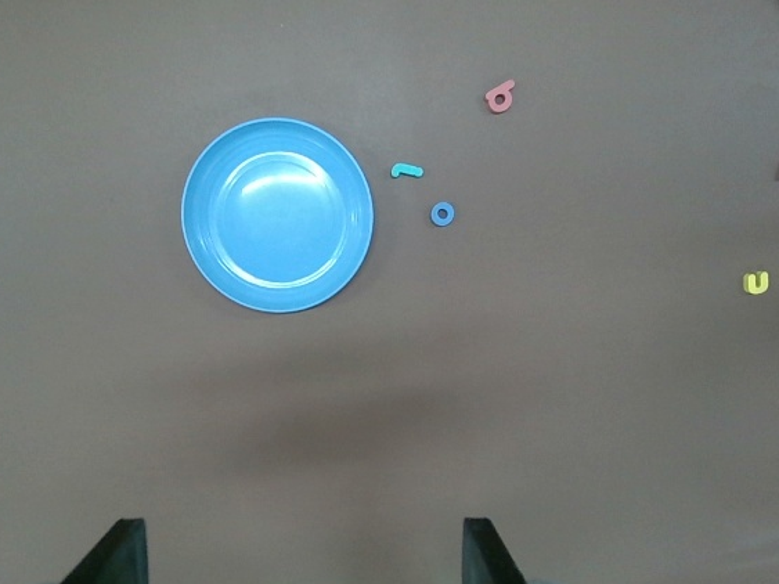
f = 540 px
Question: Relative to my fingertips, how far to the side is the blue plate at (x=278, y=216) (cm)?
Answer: left 5.6 cm

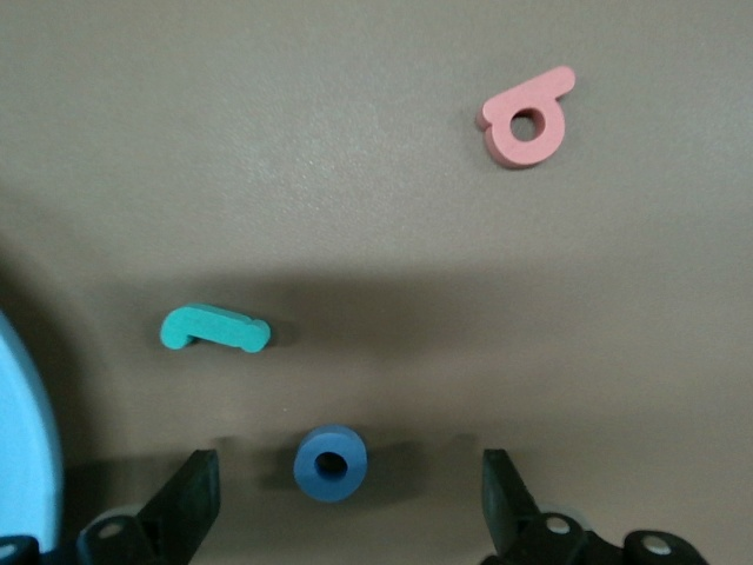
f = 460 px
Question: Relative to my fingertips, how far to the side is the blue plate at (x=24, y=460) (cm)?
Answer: left 9.3 cm

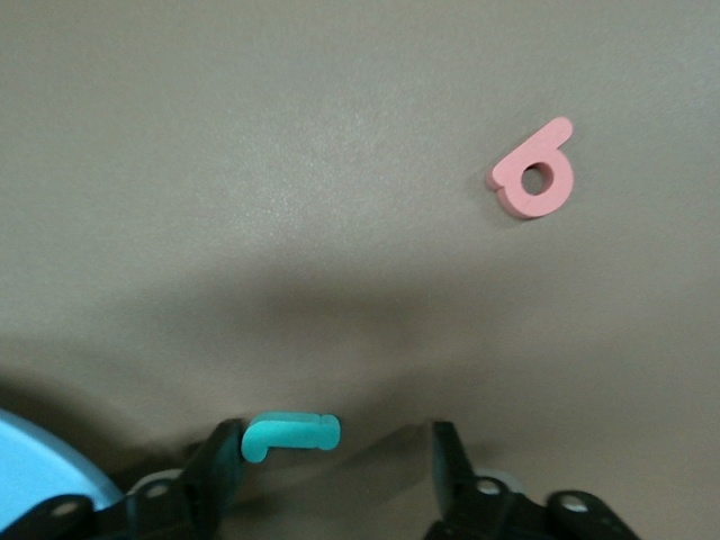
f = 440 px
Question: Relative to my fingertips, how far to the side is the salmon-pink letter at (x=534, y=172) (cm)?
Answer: right 7.0 cm

